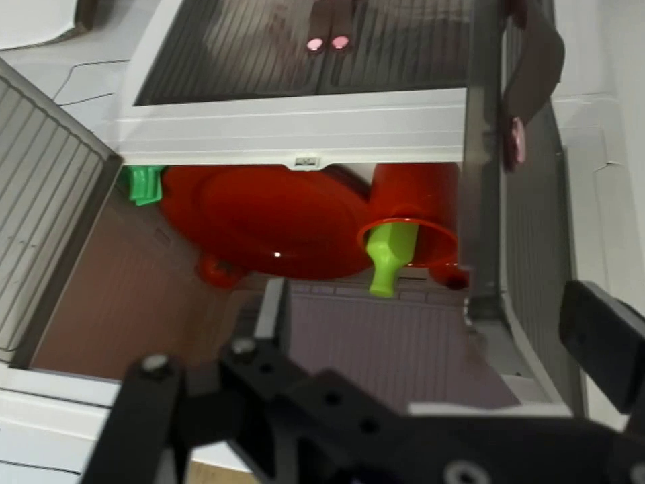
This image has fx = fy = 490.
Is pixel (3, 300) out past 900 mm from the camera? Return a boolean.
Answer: False
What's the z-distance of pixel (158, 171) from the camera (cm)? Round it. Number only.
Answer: 50
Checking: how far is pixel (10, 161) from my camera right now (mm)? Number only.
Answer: 400
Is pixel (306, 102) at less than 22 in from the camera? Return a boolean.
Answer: True
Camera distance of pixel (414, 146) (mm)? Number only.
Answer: 383
